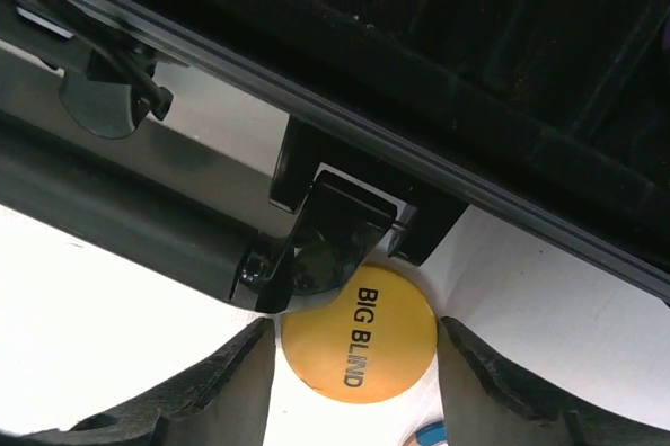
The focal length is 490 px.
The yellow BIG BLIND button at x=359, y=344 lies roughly 0.6 cm from the fingertips.
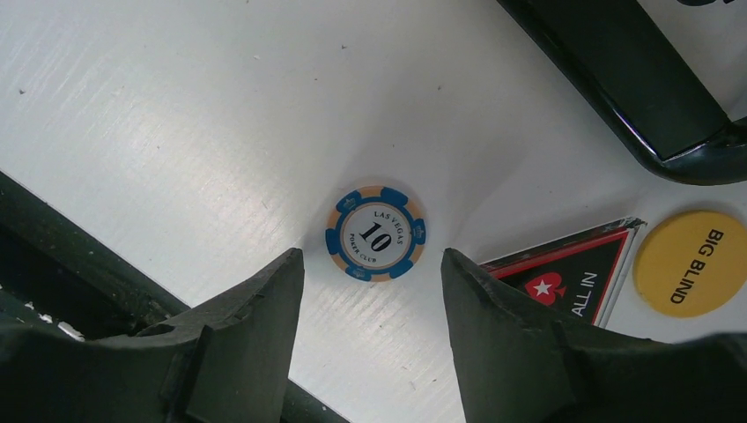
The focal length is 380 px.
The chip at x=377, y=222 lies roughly 1.3 cm from the fingertips.
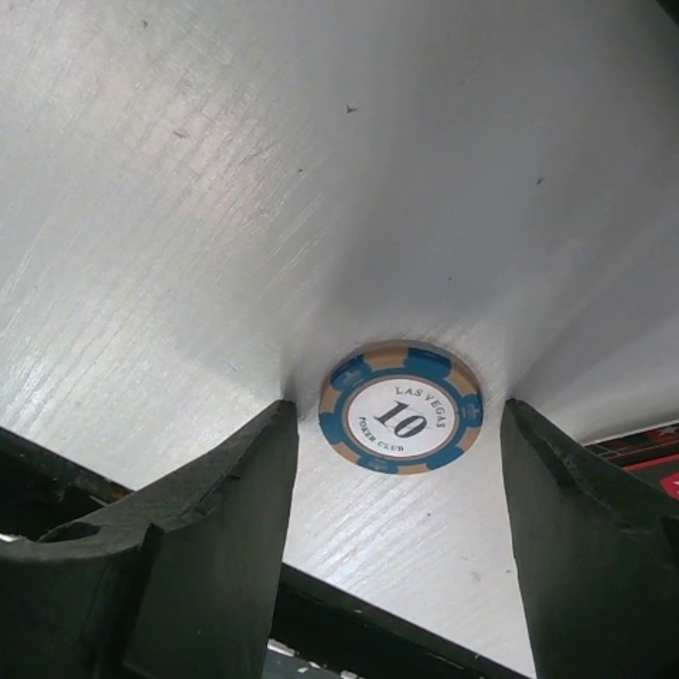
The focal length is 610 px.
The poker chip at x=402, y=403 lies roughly 0.4 cm from the fingertips.
